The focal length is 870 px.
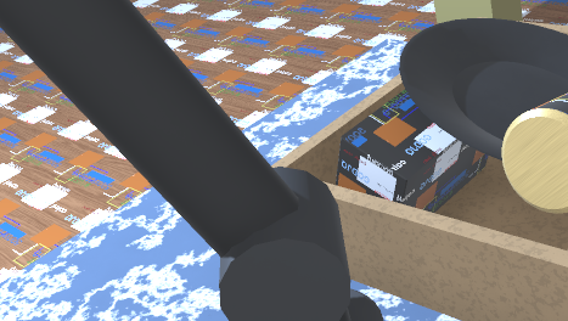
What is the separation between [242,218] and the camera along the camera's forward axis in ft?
1.576

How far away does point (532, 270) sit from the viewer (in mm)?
503

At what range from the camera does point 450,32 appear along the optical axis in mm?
713

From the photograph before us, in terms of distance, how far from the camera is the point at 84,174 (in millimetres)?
2335

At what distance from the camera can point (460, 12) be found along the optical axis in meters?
2.274

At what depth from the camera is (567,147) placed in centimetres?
50.1

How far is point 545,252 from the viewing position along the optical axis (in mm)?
498

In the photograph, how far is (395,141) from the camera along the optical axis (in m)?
0.634
